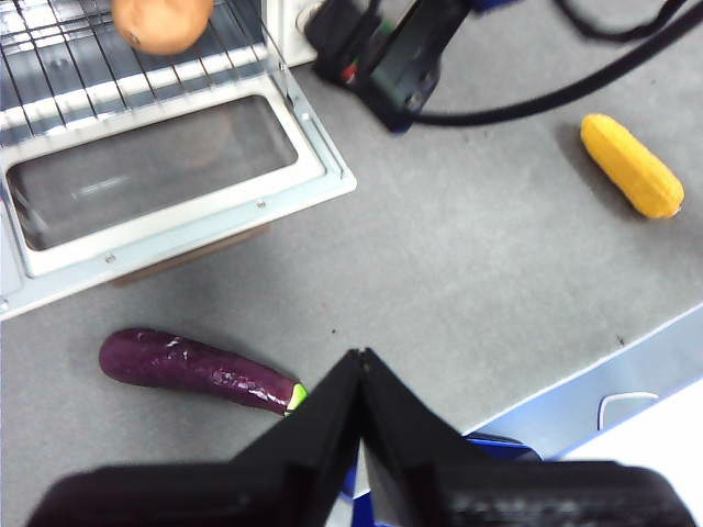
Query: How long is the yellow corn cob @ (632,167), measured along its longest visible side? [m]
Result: 0.136
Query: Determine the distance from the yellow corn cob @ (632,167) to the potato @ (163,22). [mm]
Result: 453
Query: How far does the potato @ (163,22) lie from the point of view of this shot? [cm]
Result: 38.9
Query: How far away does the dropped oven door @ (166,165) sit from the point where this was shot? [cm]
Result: 47.0
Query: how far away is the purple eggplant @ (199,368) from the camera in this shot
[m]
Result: 0.373
